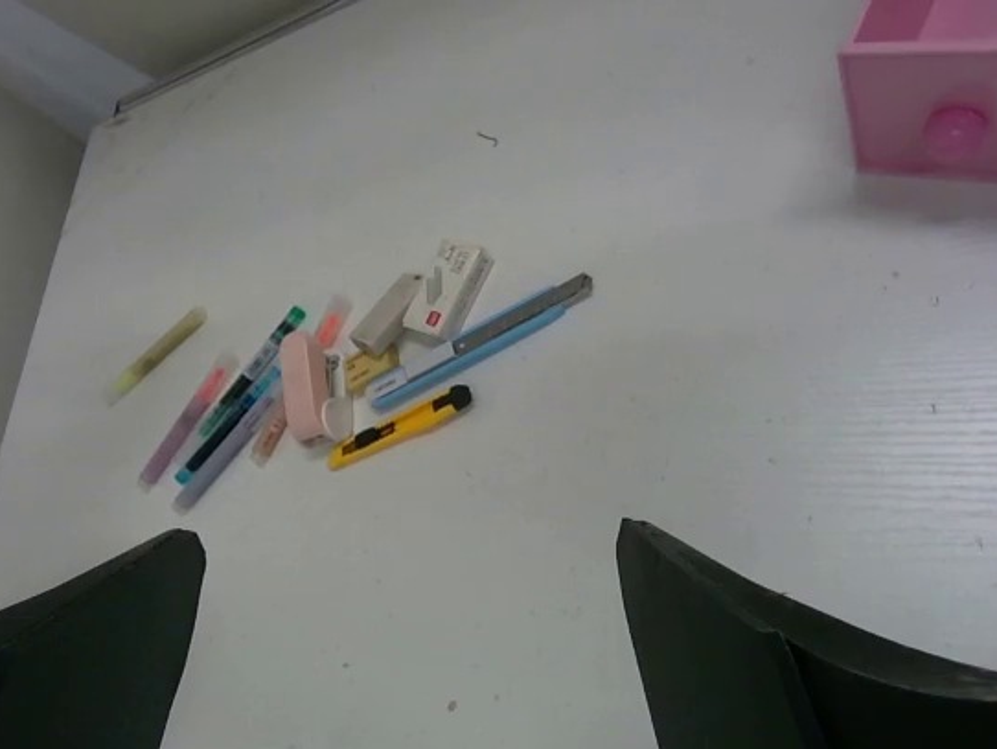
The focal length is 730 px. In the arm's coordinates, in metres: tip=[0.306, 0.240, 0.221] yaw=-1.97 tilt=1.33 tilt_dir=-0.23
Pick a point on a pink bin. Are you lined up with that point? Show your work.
Pink bin: at (931, 65)
Where the gripper would land if it went straight down: (688, 645)
Error right in the picture ≈ 0.128 m
Error up in the picture ≈ 0.171 m
Picture right, in the arm's axes = (cos(yaw), sin(yaw)) = (cos(-1.97), sin(-1.97)) = (-0.389, -0.921)
Picture up, in the arm's axes = (-sin(yaw), cos(yaw)) = (0.921, -0.389)
Move = error right * picture right + error up * picture up = 0.128 * (-0.389, -0.921) + 0.171 * (0.921, -0.389) = (0.108, -0.184) m
Target = tip + move = (0.306, 0.240) + (0.108, -0.184) = (0.414, 0.056) m
Length of the move = sqrt(0.108^2 + (-0.184)^2) = 0.213 m
Lined up (within 0.02 m)? 0.213 >= 0.02, so no
